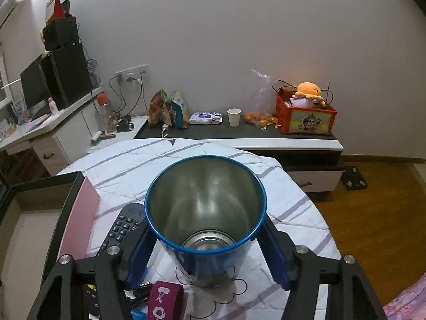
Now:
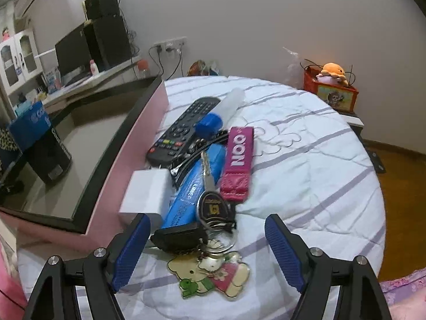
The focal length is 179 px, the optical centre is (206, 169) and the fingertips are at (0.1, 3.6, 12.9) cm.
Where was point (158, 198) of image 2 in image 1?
out of view
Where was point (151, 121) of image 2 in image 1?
[79, 236]
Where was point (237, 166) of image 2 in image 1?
out of view
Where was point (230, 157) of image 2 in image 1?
out of view
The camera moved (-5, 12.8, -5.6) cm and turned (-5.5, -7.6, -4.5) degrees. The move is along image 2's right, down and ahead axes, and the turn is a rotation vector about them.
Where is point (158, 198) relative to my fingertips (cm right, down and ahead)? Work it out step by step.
Same point in image 1: out of view, so can't triangulate
Depth ≈ 14.0 cm
Right of the camera = (x − centre x) × depth ÷ focal length = (158 − 206) × 14.0 ÷ 179 = -3.8 cm
Down from the camera = (y − centre y) × depth ÷ focal length = (198 − 169) × 14.0 ÷ 179 = 2.3 cm
Offset = (right, down, depth) − fingertips = (-3.8, 2.3, 14.0) − (0.1, 3.6, 12.9) = (-3.9, -1.3, 1.1) cm
If I closed now, would that point be between the fingertips? maybe
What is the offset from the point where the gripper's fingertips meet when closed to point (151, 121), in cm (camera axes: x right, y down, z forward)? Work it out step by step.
Same point in image 1: (79, 236)
Lens distortion: too large to triangulate
Depth ≈ 22.9 cm
Right of the camera ≈ -7.4 cm
Down from the camera ≈ -6.6 cm
Offset = (right, down, depth) − fingertips = (-7.4, -6.6, 22.9) − (0.1, 3.6, 12.9) = (-7.5, -10.2, 10.0) cm
If I closed now, would that point be between the fingertips? no
